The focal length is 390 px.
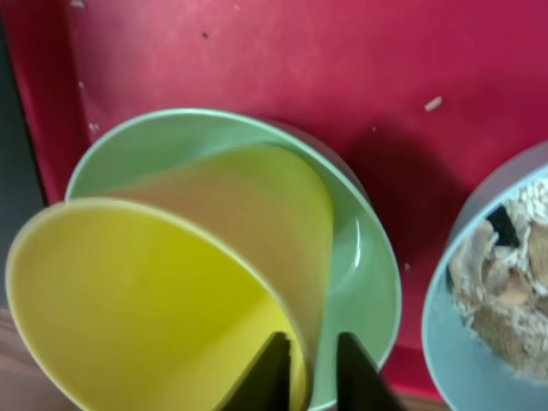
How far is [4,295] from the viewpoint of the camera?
201 millimetres

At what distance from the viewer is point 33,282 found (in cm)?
9.3

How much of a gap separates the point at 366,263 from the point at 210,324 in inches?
2.52

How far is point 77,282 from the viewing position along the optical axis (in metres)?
0.103

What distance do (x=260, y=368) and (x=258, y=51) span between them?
0.111 metres

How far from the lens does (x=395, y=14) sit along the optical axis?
0.402 ft

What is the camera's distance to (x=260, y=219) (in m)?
0.085

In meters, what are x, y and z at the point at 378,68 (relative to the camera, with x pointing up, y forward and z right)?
(0.048, 0.130, 0.036)

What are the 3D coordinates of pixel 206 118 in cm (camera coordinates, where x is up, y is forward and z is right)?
(2.8, 12.5, -2.1)

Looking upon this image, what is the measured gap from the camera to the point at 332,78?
0.137 m

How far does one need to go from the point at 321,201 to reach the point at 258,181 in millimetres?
34

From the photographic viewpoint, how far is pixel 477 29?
11.6 cm

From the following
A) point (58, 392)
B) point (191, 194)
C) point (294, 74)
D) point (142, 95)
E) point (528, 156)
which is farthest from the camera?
point (58, 392)

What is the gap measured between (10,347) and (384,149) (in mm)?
281

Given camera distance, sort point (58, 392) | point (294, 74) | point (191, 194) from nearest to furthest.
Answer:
1. point (191, 194)
2. point (294, 74)
3. point (58, 392)

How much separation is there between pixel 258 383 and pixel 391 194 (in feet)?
0.327

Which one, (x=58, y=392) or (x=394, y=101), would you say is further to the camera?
(x=58, y=392)

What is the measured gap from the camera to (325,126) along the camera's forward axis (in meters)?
0.145

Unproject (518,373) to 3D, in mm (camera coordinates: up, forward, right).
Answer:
(-65, 137, 94)

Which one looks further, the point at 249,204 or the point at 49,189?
the point at 49,189

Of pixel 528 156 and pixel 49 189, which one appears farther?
pixel 49 189

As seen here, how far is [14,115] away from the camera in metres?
0.184
